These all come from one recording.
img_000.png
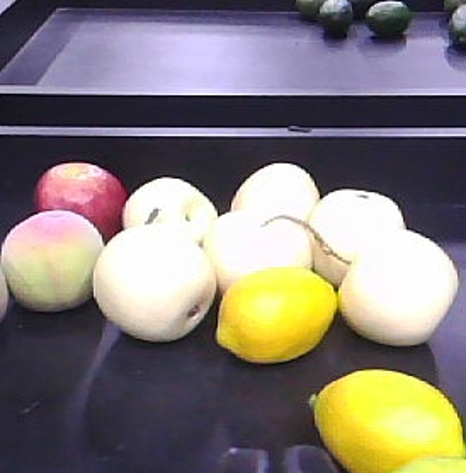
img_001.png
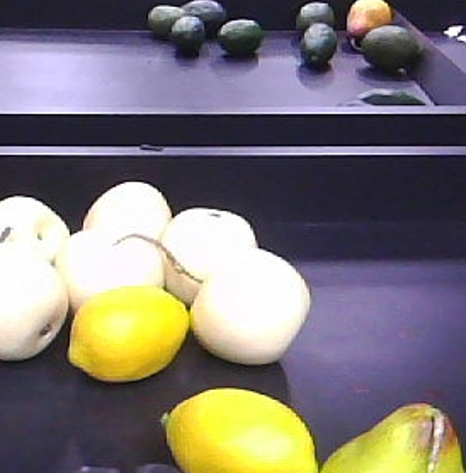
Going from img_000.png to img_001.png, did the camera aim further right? yes
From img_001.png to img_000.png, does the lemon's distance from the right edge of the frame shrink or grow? shrink
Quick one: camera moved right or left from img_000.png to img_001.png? right
